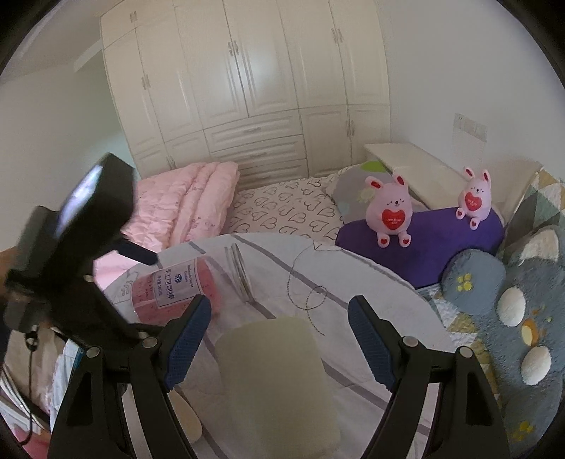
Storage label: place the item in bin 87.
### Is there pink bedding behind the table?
Yes, there is.

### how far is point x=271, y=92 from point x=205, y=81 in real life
Straight line: 524 millimetres.

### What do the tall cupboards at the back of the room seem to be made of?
White-painted wood or panels.

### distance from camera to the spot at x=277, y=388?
It's about 106 millimetres away.

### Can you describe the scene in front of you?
A pale table with several objects on it stands in a bedroom, with grey gripper fingers reaching in from the bottom and a dark device blurred at the left. Behind it are tall white cupboards and a bed with pink bedding. On the right, there are pink character figures on a purple fabric and a grey patterned cover with dots.

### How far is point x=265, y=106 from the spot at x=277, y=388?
It's about 1732 millimetres.

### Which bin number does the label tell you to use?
The label says to use bin 87.

